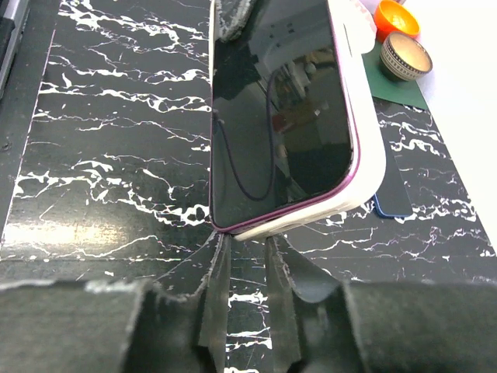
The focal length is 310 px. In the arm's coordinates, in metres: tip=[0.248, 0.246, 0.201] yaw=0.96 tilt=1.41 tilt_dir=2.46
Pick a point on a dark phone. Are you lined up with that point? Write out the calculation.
Dark phone: at (392, 203)
Spot straight below the gripper: (247, 229)
Offset right in the image ≈ 0.315 m
Offset up in the image ≈ 0.156 m
Image right, in the arm's axes = (cos(yaw), sin(yaw)) = (cos(0.96), sin(0.96)) = (0.574, 0.819)
Image up, in the arm's axes = (-sin(yaw), cos(yaw)) = (-0.819, 0.574)
Move = offset right × image right + offset up × image up = 0.315 × (0.574, 0.819) + 0.156 × (-0.819, 0.574) = (0.053, 0.348) m
Target = tip + move = (0.248, 0.246) + (0.053, 0.348) = (0.301, 0.594) m
Length of the move = √(0.053² + 0.348²) = 0.352 m
Lined up (within 0.02 m)? 0.352 ≥ 0.02, so no
